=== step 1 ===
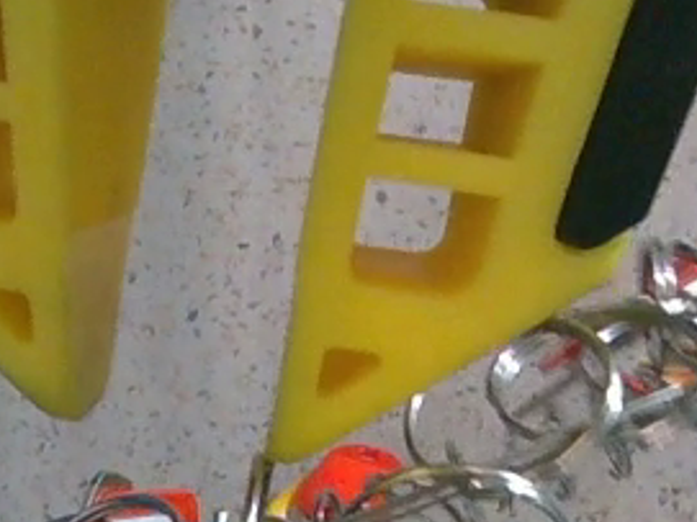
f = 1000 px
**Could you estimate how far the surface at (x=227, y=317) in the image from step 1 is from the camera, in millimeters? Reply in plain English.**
Around 334 mm.

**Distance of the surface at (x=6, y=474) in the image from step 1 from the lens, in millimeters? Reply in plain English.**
I'd say 350 mm.

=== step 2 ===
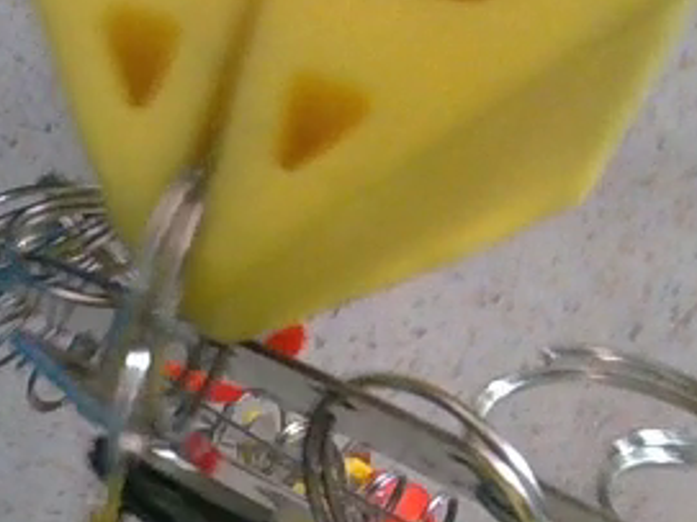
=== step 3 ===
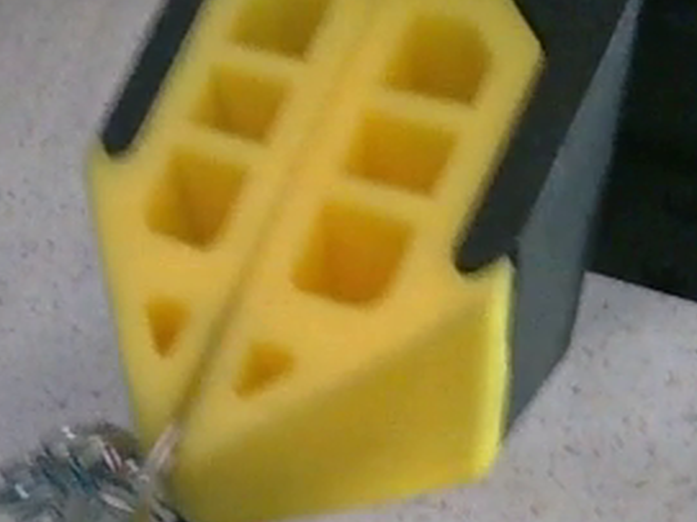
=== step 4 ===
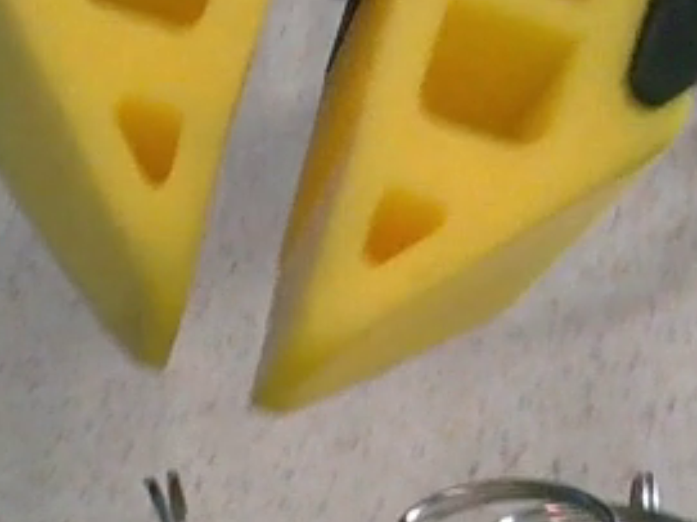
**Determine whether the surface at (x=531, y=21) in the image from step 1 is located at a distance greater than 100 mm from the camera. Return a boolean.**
False

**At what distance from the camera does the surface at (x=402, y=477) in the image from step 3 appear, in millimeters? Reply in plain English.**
Roughly 110 mm.

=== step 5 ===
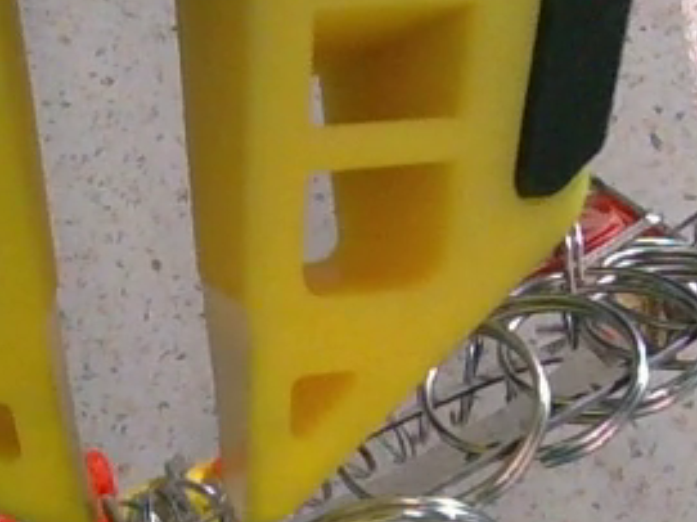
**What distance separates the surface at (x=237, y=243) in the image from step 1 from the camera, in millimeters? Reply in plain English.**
The surface at (x=237, y=243) in the image from step 1 sits about 336 mm away.

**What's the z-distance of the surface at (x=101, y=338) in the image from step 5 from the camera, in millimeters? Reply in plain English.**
Roughly 324 mm from the viewpoint.

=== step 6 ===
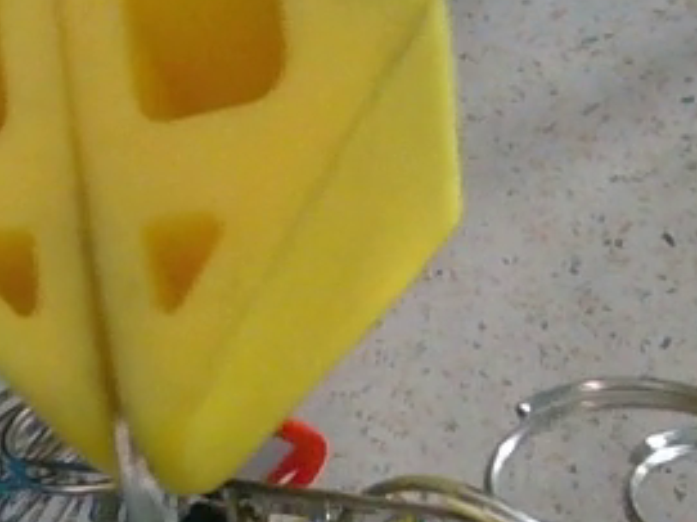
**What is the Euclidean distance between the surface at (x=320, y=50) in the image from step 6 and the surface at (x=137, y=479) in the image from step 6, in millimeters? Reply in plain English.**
It's about 31 mm.

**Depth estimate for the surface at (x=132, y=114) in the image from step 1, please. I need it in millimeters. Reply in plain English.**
I'd say 105 mm.

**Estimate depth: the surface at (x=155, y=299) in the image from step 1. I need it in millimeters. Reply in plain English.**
Maybe 341 mm.

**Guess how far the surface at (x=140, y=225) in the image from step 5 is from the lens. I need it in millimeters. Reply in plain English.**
Looks like 325 mm.

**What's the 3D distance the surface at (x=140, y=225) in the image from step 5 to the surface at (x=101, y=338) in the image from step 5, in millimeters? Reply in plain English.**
roughly 40 mm

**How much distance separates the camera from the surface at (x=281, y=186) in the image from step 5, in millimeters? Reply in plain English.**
It's 68 mm away.

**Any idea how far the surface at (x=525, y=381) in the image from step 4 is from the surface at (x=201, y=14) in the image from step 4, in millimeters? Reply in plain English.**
About 316 mm, straight-line.

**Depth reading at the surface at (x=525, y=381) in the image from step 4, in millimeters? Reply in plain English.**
383 mm from the camera.

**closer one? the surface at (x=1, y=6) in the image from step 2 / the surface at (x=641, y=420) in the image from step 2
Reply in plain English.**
The surface at (x=641, y=420) in the image from step 2 is closer to the camera.

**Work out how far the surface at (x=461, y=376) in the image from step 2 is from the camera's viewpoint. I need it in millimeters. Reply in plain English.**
It's roughly 336 mm from the lens.

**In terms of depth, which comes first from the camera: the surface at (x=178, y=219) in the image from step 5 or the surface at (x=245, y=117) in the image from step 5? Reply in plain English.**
The nearer one is the surface at (x=245, y=117) in the image from step 5.

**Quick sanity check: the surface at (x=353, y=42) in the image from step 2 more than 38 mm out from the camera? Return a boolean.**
True

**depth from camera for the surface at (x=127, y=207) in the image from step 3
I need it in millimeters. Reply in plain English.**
108 mm, roughly.

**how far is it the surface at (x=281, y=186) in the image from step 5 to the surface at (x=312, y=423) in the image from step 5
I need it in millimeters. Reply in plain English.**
roughly 20 mm

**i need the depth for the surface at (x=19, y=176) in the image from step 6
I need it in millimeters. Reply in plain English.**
Maybe 64 mm.

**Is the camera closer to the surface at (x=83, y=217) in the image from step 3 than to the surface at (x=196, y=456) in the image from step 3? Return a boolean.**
False

